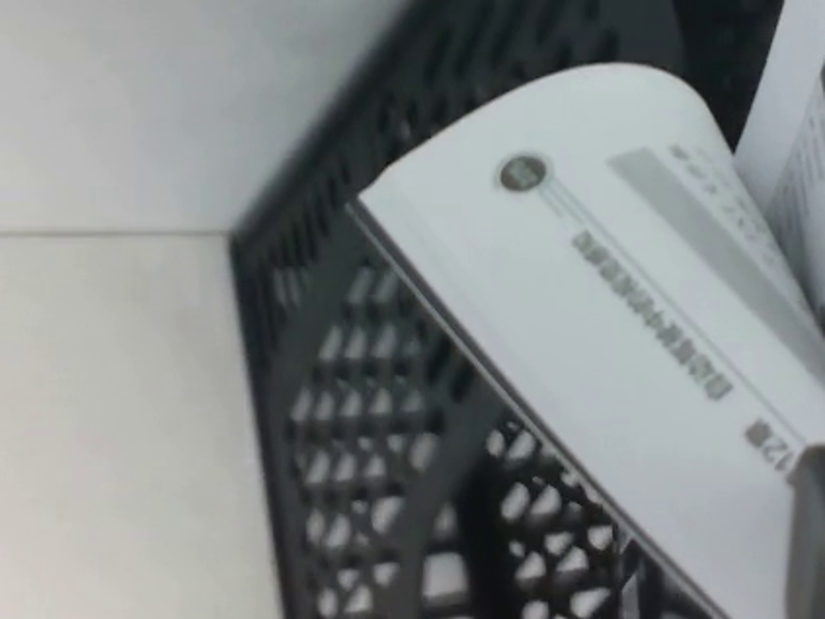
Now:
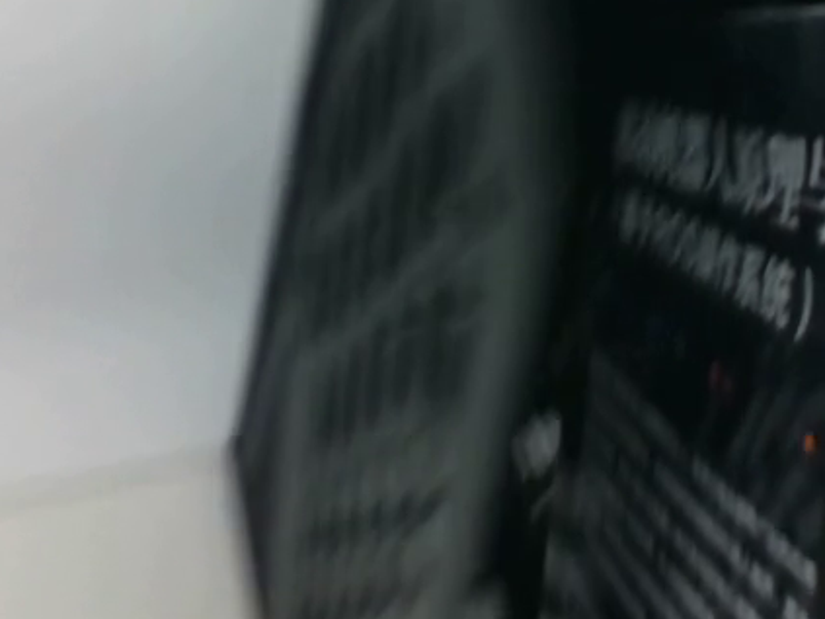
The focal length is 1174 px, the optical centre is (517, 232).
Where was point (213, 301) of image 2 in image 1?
[279, 101]
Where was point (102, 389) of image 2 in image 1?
[168, 155]
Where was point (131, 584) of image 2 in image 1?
[153, 316]
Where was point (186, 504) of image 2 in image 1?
[199, 263]
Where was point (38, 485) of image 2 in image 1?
[83, 225]
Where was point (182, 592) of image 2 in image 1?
[193, 329]
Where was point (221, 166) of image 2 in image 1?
out of view
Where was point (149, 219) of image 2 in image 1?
[264, 27]
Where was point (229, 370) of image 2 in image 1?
[265, 159]
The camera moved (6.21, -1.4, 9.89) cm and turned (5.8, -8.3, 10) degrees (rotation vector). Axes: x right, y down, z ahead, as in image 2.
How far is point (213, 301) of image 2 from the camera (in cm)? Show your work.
Same point in image 1: (279, 101)
Lens distortion: small
Without the rotation = (279, 101) rotated by (-5.8, 8.3, -10) degrees = (444, 249)
Disparity in x = 444 - 213 = 231 px
Pixels from centre = 444 - 517 = -73 px
Depth = (focal length · move right - pixels from centre · move ahead) / disparity = (1174 · 6.21 - (-73) · 9.89) / 231 = (7290.54 - (-721.97)) / 231 = 8012.51 / 231 = 34.7 cm
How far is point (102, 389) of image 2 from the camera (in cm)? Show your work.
Same point in image 1: (168, 155)
Lens distortion: small
Without the rotation = (168, 155) rotated by (-5.8, 8.3, -10) degrees = (348, 319)
Disparity in x = 348 - 102 = 246 px
Pixels from centre = 348 - 517 = -169 px
Depth = (focal length · move right - pixels from centre · move ahead) / disparity = (1174 · 6.21 - (-169) · 9.89) / 246 = (7290.54 - (-1671.41)) / 246 = 8961.95 / 246 = 36.4 cm
